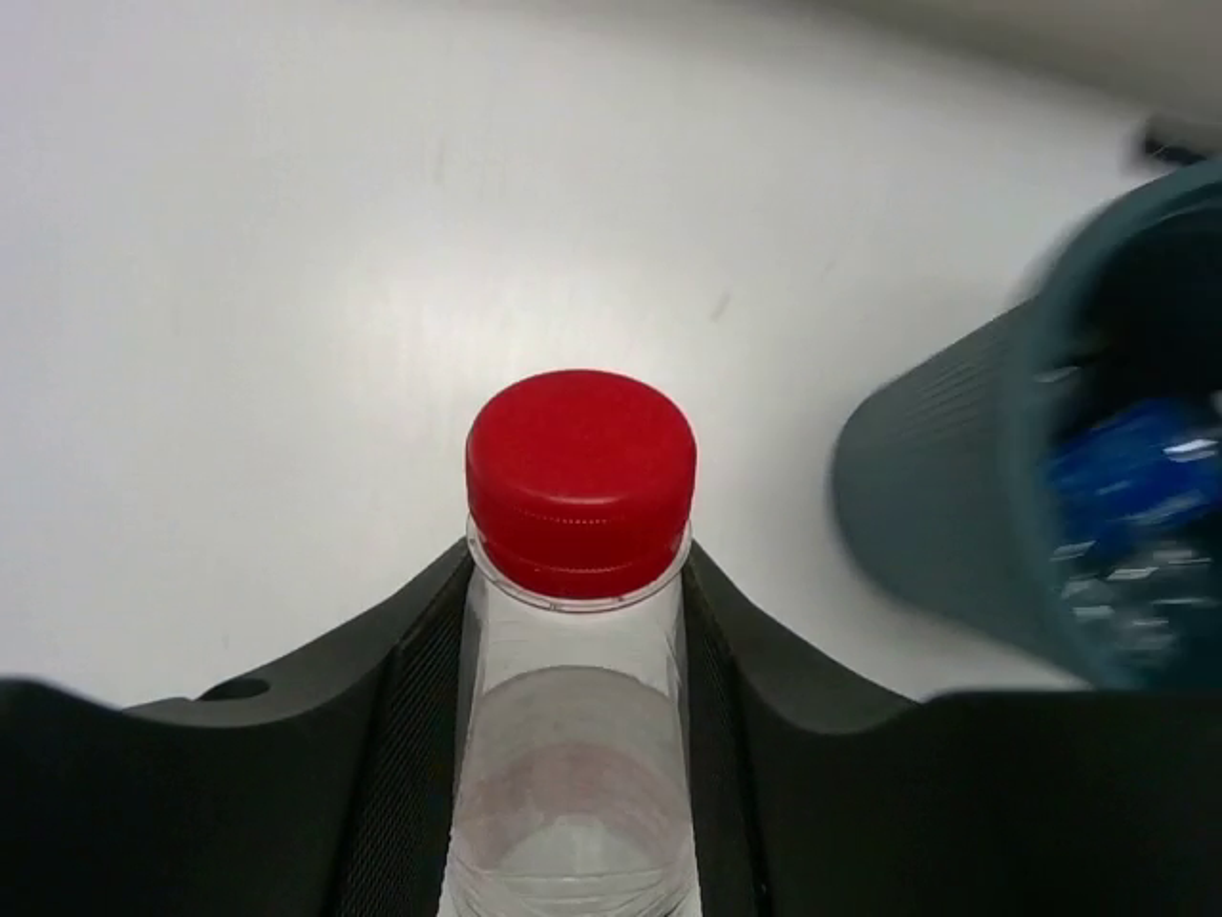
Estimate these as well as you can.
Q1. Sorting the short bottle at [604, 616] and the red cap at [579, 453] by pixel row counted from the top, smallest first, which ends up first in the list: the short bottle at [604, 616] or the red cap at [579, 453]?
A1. The red cap

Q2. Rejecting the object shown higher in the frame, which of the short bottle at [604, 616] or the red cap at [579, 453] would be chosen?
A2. The short bottle

